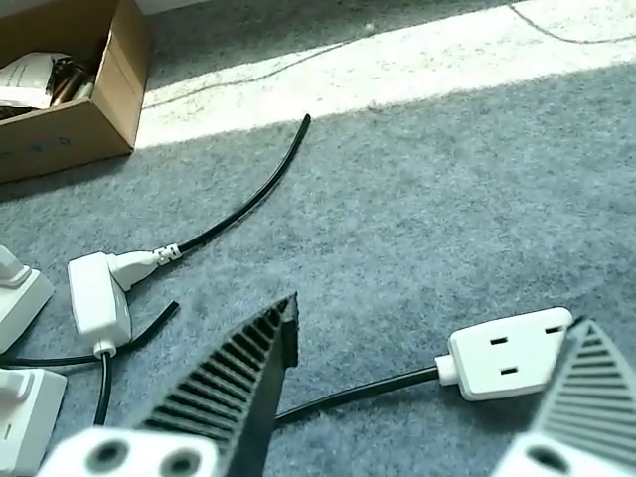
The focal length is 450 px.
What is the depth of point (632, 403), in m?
0.082
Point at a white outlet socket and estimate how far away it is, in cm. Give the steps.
Location: (507, 352)
Edges: (499, 319), (515, 395)
Size in the image = √((515 − 499)² + (395 − 319)²) = 78 px
Physical size ≈ 3.0 cm
Depth = focal length × physical size / size in the image = 450 × 3.0 / 78 = 17.3 cm
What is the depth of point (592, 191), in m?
0.227
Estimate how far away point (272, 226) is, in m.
0.264
